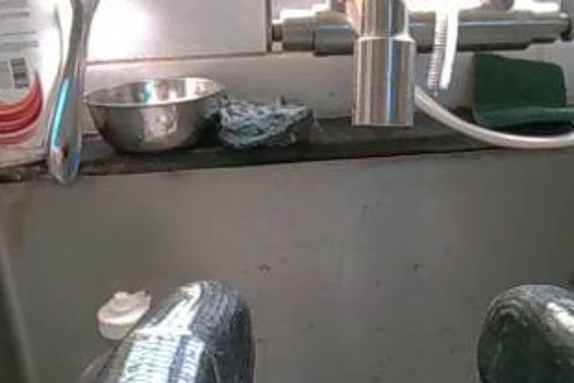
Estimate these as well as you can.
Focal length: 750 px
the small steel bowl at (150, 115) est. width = 7.2 centimeters.
